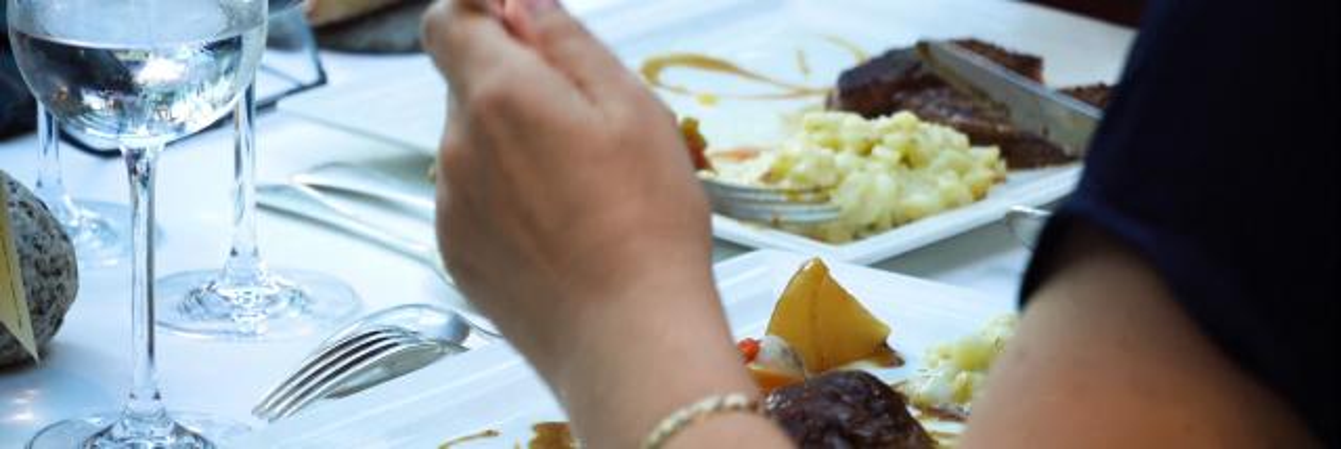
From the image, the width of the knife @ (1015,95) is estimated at 2.1 centimeters.
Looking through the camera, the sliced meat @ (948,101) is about 154.5 centimeters away.
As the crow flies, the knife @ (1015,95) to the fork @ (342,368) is 44.9 centimeters.
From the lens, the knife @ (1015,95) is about 154.9 centimeters away.
